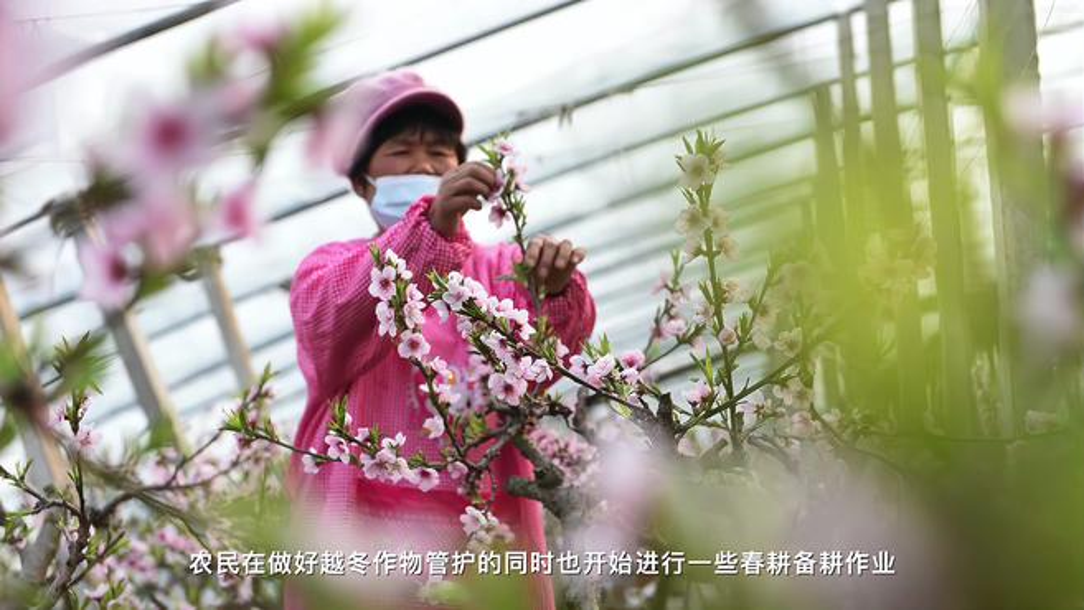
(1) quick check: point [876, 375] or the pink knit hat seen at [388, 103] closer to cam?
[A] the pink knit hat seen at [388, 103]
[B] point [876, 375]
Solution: B
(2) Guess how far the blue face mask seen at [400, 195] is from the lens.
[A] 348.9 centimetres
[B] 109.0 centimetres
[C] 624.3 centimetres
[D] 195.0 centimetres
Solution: A
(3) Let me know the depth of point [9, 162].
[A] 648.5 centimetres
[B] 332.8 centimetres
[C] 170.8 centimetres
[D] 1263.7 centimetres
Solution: C
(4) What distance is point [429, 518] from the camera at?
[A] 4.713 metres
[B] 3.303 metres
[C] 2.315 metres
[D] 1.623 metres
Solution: B
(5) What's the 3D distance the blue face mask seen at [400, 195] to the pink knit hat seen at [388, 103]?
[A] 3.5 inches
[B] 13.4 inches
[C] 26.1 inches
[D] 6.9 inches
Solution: D
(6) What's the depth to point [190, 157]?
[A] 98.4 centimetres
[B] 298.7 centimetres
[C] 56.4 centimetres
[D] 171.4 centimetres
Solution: D
